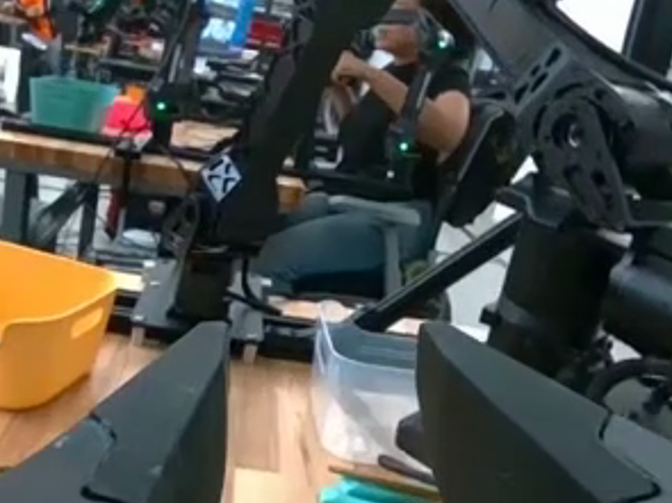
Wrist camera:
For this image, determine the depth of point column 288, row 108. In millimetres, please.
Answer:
618 mm
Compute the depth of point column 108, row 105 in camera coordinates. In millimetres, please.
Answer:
1975 mm
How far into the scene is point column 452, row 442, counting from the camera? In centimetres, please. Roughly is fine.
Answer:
9 cm
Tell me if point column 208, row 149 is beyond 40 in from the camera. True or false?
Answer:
true
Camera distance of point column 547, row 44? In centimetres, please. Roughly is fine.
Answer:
41 cm
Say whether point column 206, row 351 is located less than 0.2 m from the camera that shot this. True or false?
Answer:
true
